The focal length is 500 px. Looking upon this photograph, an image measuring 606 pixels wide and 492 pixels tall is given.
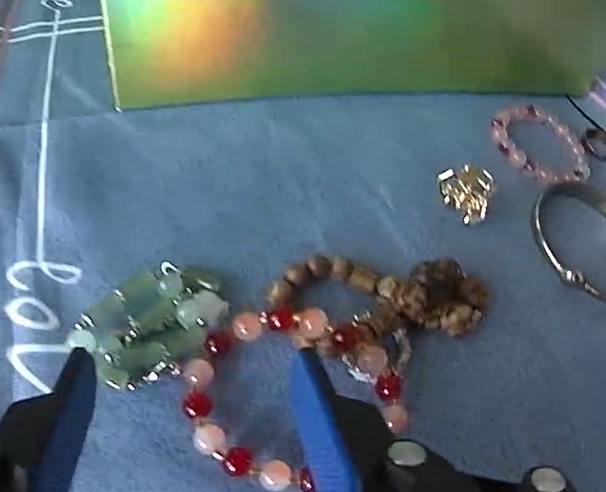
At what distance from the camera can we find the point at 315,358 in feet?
0.379

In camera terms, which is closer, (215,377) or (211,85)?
(215,377)

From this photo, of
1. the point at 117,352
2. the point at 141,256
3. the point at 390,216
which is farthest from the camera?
the point at 390,216

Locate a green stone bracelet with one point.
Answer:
(159, 322)

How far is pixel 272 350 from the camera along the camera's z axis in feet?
0.464

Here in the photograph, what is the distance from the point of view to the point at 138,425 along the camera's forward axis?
0.121 metres

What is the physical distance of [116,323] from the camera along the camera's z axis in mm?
134

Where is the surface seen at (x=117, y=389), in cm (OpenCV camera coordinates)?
(-5.0, 4.0, 12.6)

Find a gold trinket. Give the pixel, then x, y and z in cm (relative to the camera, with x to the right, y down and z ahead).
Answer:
[465,189], at (6.1, -2.0, 17.6)

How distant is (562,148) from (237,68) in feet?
0.542

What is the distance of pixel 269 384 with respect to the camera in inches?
5.31

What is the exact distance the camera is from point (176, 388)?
0.424 feet

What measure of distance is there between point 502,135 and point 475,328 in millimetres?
109

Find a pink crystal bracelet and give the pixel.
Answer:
(534,168)

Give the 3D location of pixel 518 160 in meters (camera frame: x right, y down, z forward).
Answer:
(0.101, -0.037, 0.212)

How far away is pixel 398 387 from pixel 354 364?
0.015 meters

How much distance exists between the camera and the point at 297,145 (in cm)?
19.4

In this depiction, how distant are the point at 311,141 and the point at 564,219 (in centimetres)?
11.6

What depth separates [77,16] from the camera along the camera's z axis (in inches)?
9.40

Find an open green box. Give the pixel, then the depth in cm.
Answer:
(353, 43), 19.4 cm

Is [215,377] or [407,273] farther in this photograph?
[407,273]
